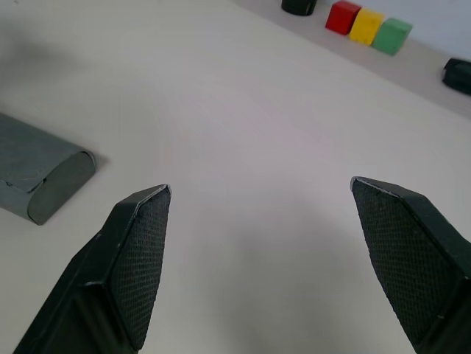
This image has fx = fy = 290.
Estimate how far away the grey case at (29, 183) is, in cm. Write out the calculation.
Real size ≈ 6.4 cm
Edges: (16, 214), (52, 134)
Size in pixels = sqrt((52 - 16)^2 + (214 - 134)^2) = 88 px
Depth = focal length * real size / size in pixels = 290 * 6.4 / 88 = 21.1 cm
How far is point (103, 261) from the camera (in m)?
0.060
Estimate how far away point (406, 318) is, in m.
0.071
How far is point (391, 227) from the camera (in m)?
0.078
